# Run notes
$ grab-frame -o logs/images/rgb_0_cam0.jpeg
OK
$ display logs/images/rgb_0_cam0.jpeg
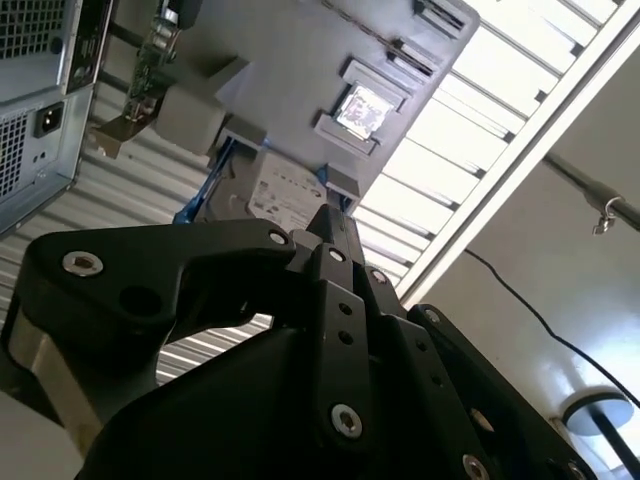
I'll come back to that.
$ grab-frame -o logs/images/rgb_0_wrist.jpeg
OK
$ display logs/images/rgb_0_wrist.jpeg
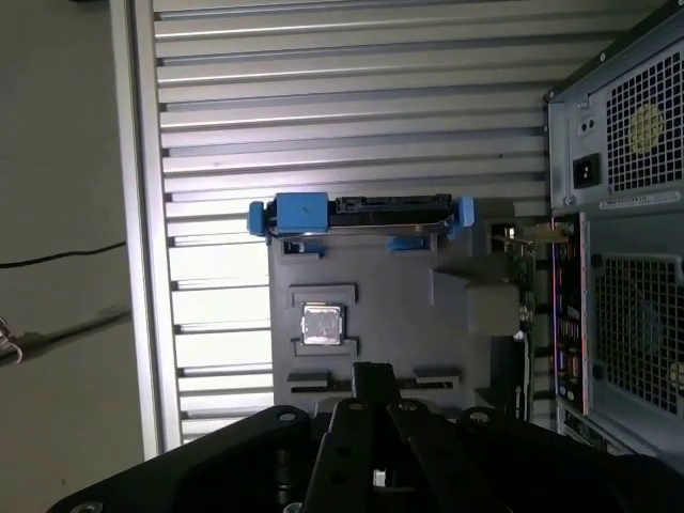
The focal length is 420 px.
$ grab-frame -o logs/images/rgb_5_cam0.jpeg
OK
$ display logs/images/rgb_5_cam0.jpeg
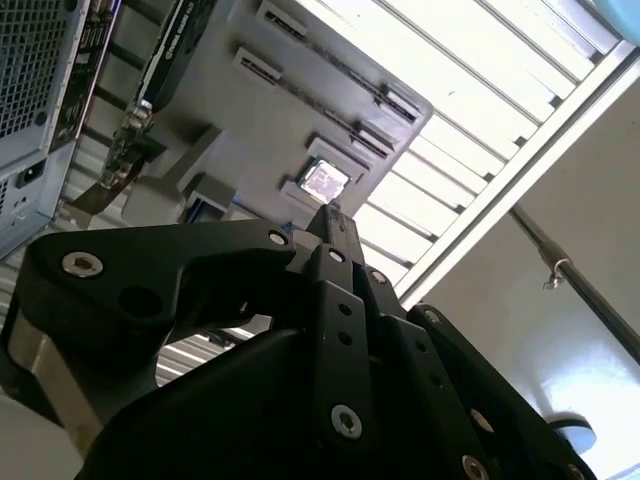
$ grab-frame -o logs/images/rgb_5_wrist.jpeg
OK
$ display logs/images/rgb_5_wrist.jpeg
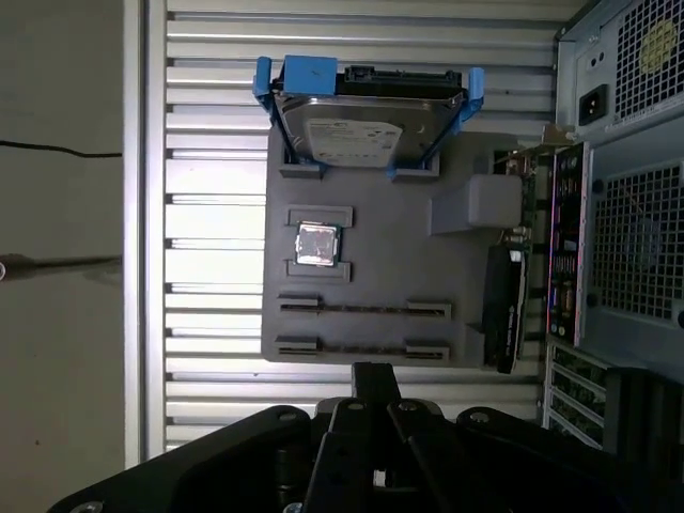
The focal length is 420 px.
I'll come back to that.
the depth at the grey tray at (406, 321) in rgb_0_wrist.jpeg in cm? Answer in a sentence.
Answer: That's 37.0cm.
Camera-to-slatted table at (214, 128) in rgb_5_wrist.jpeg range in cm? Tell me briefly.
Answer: Somewhere near 36.9cm.
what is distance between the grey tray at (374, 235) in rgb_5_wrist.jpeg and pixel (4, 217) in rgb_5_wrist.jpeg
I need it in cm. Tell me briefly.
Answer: Straight line: 127.5cm.
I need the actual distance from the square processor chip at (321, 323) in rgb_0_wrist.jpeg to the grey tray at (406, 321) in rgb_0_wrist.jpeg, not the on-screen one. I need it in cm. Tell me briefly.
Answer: Roughly 7.5cm in a straight line.
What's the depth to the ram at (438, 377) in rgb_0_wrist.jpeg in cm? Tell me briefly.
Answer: Somewhere near 35.2cm.
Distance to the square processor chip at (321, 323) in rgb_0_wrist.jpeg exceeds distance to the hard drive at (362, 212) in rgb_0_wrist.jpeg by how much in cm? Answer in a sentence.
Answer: It's 13.8cm farther away.
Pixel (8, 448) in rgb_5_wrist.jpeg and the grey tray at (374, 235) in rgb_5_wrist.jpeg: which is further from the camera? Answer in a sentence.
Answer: The more distant is pixel (8, 448) in rgb_5_wrist.jpeg.
